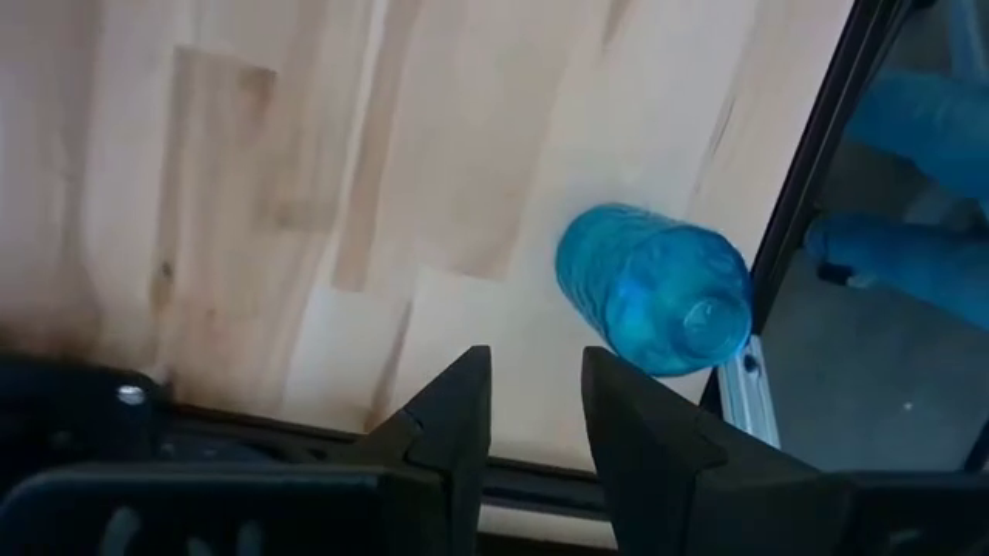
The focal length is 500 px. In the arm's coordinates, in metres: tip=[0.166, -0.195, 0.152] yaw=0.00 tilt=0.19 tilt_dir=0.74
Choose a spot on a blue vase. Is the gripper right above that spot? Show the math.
Blue vase: pixel (654, 280)
Where the gripper would land: (476, 251)
Error right in the picture ~ 0.061 m
Error up in the picture ~ 0.000 m
Picture right, in the arm's axes = (cos(yaw), sin(yaw)) = (cos(0.00), sin(0.00)) = (1.000, 0.000)
Picture up, in the arm's axes = (-sin(yaw), cos(yaw)) = (0.000, 1.000)
Move = error right * picture right + error up * picture up = 0.061 * (1.000, 0.000) + 0.000 * (0.000, 1.000) = (0.061, 0.000) m
Target = tip + move = (0.166, -0.195) + (0.061, 0.000) = (0.227, -0.195) m
Length of the move = sqrt(0.061**2 + 0.000**2) = 0.061 m
Lined up (within 0.02 m)? 0.061 >= 0.02, so no
